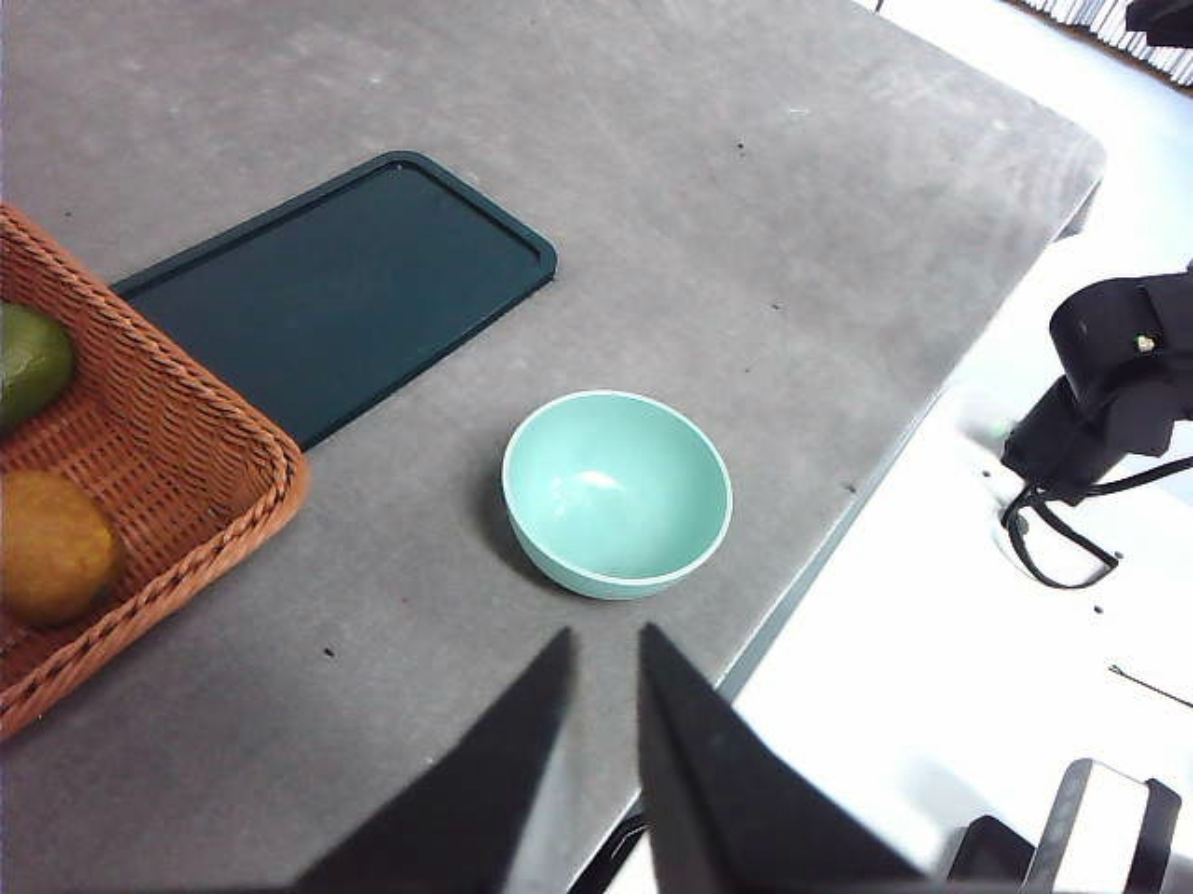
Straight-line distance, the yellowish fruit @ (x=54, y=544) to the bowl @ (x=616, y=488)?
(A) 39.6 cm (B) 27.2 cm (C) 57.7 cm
(B)
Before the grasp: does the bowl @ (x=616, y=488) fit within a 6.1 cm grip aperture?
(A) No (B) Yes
(A)
